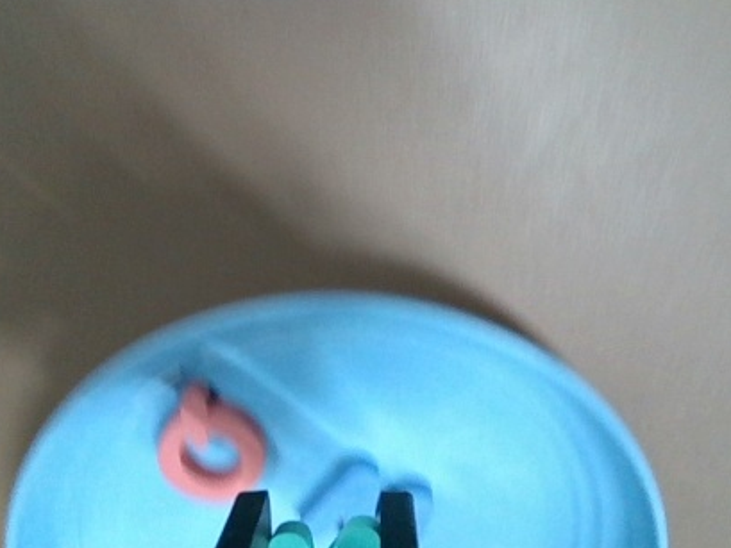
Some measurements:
Which sits further from the lens, pixel (238,529) or the blurred blue letter near (363,484)?

The blurred blue letter near (363,484).

Which sits further from the lens, pixel (351,58) or the blue plate near (546,452)?

The blue plate near (546,452).

How distant is the blurred blue letter near (363,484) from the blue plate near (546,452) in cm? Round it. Write numbers in words.

Six centimetres.

